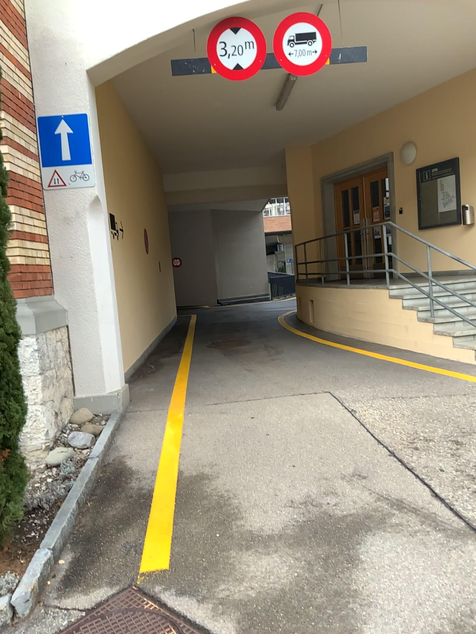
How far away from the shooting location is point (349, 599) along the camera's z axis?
238 cm

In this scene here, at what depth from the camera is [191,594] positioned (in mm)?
2514

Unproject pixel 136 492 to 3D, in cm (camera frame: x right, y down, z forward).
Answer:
(-69, 126, 363)

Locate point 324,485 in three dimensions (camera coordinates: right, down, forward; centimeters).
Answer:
(58, 116, 350)

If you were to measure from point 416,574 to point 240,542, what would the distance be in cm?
93

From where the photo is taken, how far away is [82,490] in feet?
11.9

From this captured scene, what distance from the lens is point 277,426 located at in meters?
4.67

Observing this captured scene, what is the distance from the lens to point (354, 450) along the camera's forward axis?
401cm

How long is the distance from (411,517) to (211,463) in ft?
5.14

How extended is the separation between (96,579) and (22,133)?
347cm

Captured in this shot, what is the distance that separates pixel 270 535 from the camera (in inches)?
117

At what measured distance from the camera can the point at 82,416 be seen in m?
4.96

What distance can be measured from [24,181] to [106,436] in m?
2.31

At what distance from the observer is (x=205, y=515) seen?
326cm

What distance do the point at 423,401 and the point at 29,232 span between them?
12.7 ft

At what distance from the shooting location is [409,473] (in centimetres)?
355

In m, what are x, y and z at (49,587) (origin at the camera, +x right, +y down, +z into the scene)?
(-0.95, 1.41, 2.68)
